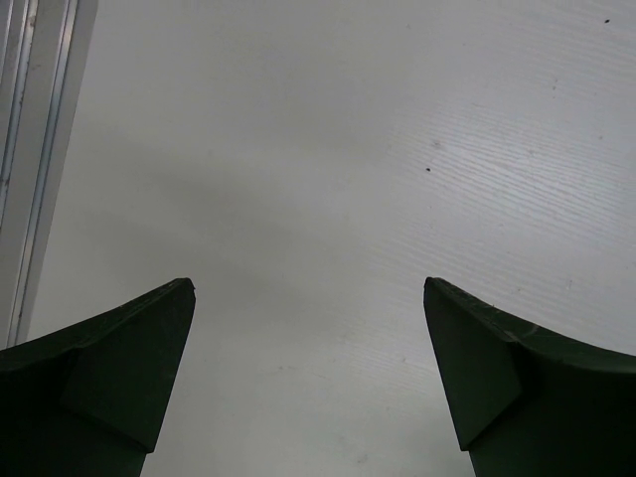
depth reading for the aluminium rail at pixel <30, 150>	29.6 cm
estimated depth of the spot at <170, 203>	27.8 cm
true distance the aluminium rail at pixel <30, 150> to the spot at <228, 203>	16.5 cm
Euclidean the spot at <350, 98>–the spot at <390, 160>	4.8 cm
